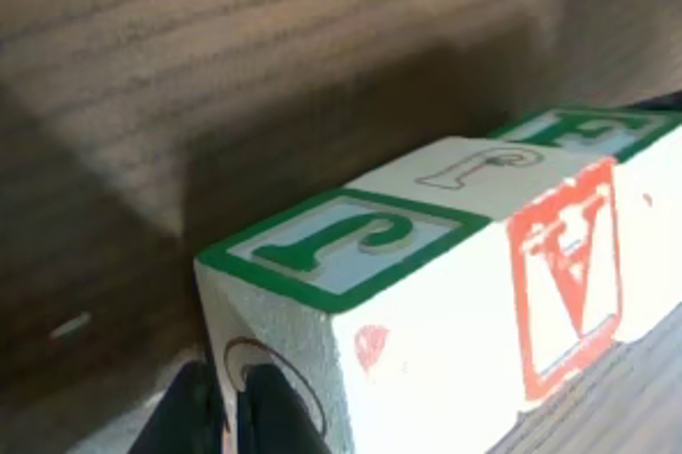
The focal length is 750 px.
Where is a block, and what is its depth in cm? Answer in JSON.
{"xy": [425, 289], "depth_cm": 8.8}
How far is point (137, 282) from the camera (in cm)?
9.9
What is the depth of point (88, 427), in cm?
9.6
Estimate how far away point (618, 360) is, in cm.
19.4
